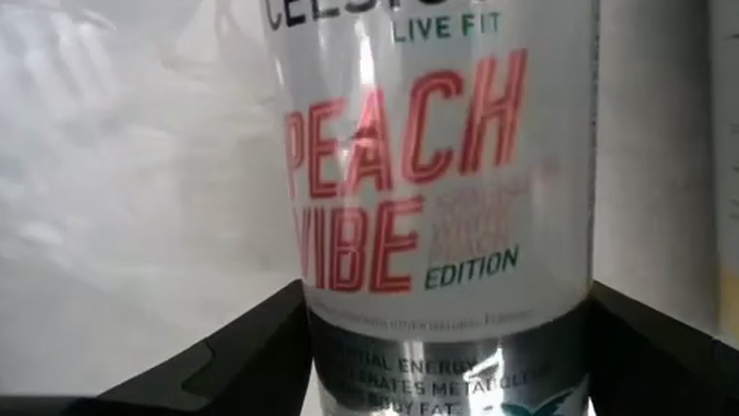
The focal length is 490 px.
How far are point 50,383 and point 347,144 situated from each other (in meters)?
0.122

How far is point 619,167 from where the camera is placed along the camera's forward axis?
118 mm

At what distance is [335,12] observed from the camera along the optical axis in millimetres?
68

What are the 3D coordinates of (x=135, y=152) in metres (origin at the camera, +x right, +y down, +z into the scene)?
(-0.057, -0.013, 0.120)

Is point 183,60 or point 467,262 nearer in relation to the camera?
point 467,262

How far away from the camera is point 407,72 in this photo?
6.7 cm

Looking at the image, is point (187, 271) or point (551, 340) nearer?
point (551, 340)

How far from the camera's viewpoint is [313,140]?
7.5 cm

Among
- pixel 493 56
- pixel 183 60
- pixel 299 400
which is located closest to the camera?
pixel 493 56

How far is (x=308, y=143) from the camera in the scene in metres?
0.076

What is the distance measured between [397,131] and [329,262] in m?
0.024

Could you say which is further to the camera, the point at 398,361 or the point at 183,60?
the point at 183,60

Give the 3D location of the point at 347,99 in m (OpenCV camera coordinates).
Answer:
(-0.003, -0.015, 0.070)

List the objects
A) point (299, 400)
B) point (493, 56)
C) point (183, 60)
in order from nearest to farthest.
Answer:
point (493, 56)
point (299, 400)
point (183, 60)

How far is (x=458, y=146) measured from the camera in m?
0.069

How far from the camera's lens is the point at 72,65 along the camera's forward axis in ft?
0.374

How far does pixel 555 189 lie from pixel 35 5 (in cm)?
11.6

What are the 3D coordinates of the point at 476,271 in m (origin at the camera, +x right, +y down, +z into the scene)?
(0.016, 0.010, 0.073)

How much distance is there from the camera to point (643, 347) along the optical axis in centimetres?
7.3

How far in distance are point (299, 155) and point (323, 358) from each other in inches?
1.43

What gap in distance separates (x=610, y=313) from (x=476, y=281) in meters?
0.029

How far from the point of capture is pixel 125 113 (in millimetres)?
117

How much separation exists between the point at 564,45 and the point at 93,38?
101mm
